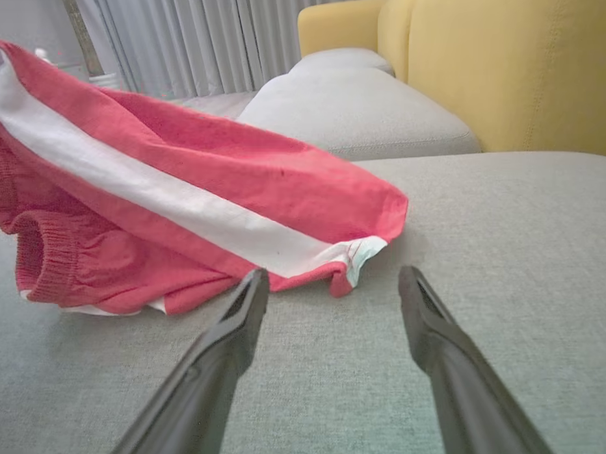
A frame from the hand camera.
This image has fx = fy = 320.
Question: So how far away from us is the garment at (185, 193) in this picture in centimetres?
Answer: Looks like 21.1 centimeters.

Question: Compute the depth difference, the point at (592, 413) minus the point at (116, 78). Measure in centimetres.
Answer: Just about -292.7 centimeters.

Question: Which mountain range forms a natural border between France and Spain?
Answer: The Pyrenees form a natural border between France and Spain.

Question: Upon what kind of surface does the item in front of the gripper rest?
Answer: A grey upholstered seat

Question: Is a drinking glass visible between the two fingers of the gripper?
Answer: No, there is no drinking glass between the gripper's fingers.

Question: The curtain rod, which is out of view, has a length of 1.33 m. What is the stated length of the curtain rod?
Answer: The curtain rod is stated to be 1.33 m long.

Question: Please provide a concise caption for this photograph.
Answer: Gripper approaching a red and white garment

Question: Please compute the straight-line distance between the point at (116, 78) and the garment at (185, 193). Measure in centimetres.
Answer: I'd say 350.3 centimeters.

